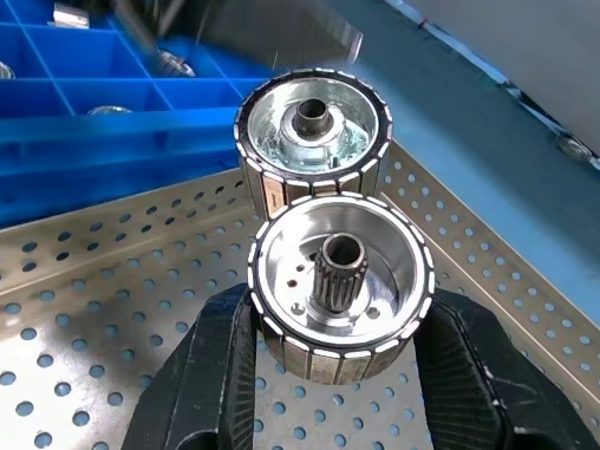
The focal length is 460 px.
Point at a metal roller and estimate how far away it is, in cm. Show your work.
Position in the image: (340, 287)
Endpoints: (332, 196), (351, 381)
Apparent size = sqrt((351 - 332)**2 + (381 - 196)**2) = 186 px
True size ~ 3.7 cm
Depth = focal length * true size / apparent size = 460 * 3.7 / 186 = 9.2 cm
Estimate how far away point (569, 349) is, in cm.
31.3
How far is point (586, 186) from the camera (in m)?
0.543
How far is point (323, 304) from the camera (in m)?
0.091
